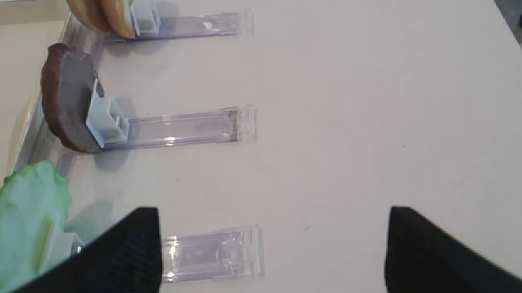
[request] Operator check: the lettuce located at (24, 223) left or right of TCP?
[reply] left
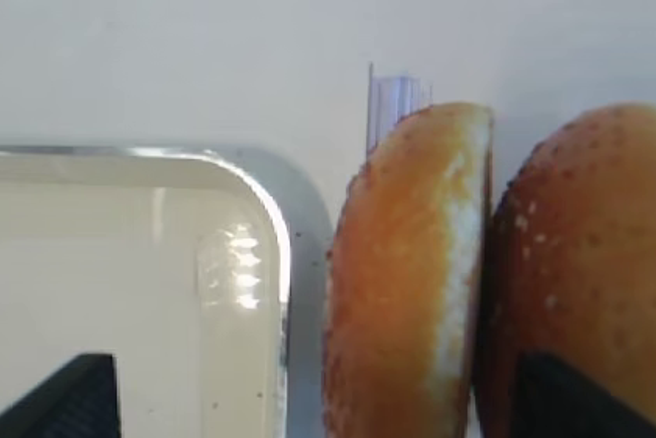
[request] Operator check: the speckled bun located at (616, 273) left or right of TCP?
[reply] right
